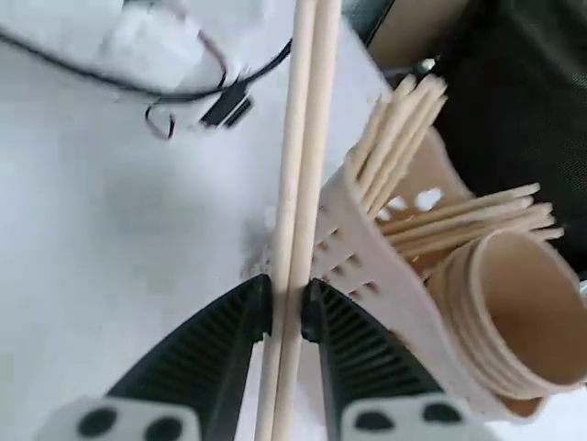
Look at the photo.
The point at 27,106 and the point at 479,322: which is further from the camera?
The point at 27,106
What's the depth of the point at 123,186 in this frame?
Around 33.6 cm
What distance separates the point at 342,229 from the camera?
Around 21.6 cm
